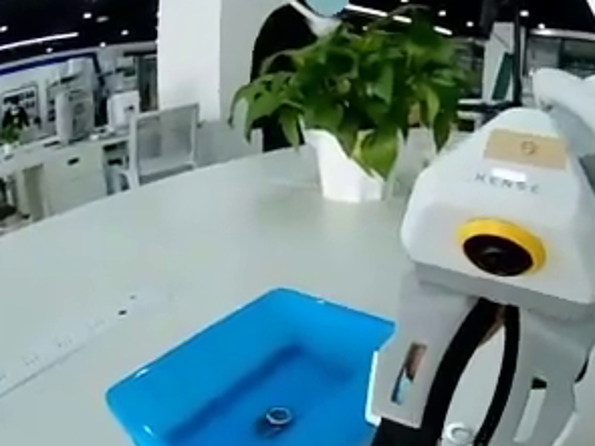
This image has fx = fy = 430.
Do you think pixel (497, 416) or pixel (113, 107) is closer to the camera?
pixel (497, 416)
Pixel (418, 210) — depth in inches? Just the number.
5.0
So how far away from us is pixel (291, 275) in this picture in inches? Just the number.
18.7
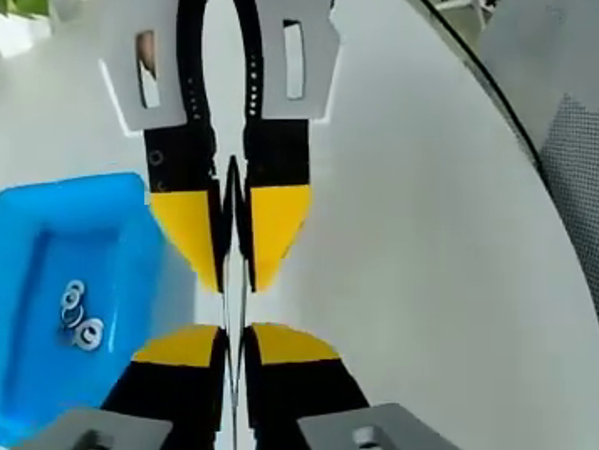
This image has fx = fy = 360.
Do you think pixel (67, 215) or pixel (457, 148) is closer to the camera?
pixel (67, 215)
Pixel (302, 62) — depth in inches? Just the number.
4.2
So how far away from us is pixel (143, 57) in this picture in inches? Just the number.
3.9
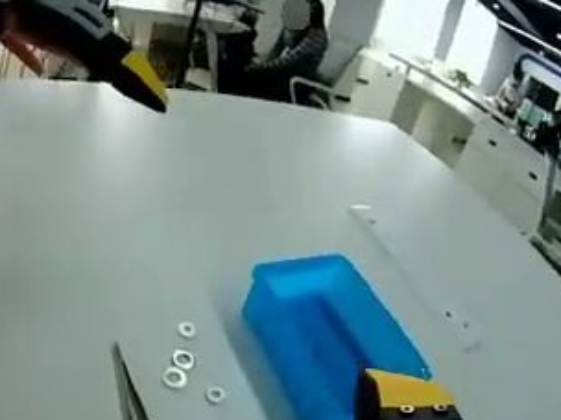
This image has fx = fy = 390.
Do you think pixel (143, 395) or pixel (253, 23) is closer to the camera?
pixel (143, 395)
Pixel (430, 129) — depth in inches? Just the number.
130.8
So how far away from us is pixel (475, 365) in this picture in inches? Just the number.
17.1
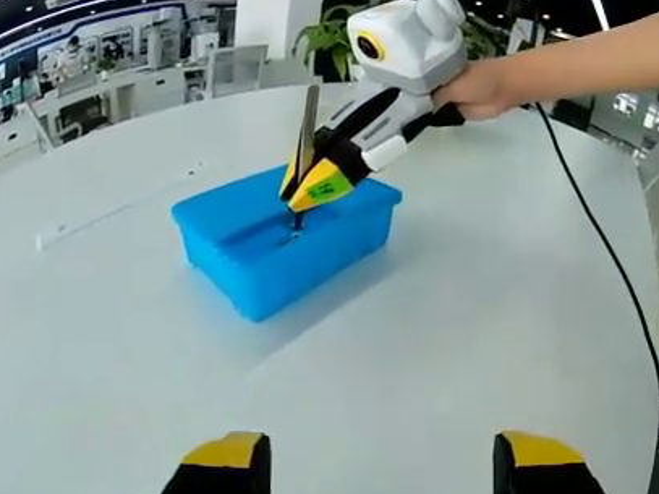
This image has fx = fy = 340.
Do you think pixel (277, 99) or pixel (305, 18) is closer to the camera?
pixel (277, 99)
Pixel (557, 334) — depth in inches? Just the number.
8.9
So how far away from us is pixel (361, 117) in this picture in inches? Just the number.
10.5
